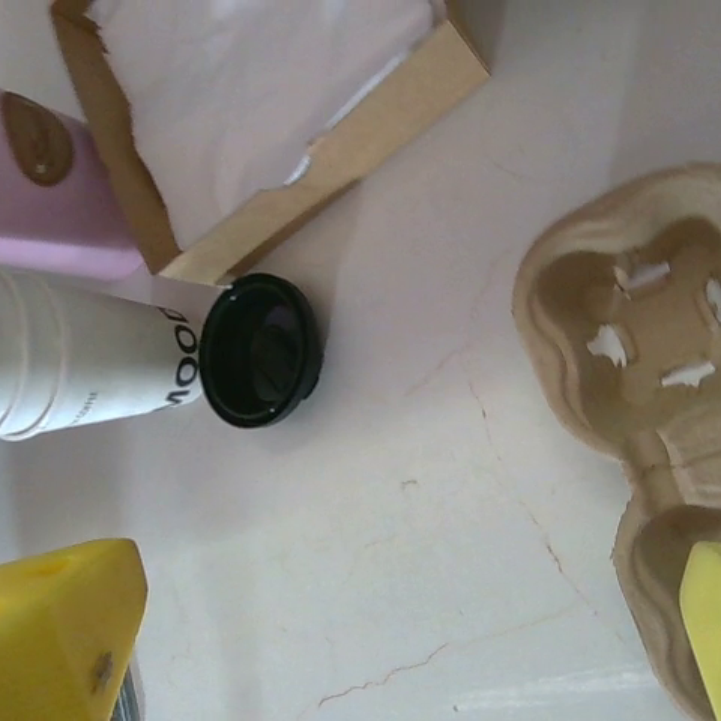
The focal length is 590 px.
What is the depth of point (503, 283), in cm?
29.6
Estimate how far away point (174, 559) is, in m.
0.40
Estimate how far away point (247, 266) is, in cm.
36.8
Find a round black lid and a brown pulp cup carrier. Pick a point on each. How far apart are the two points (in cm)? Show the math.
Round black lid: at (260, 356), depth ≈ 35.8 cm
Brown pulp cup carrier: at (676, 316), depth ≈ 25.8 cm
Difference in the image plane ≈ 20.7 cm
Depth difference = 35.8 - 25.8 = 10.0 cm
Straight-line distance = sqrt(difference in the image plane^2 + depth difference^2) = sqrt(20.7^2 + 10.0^2) = 23.0 cm
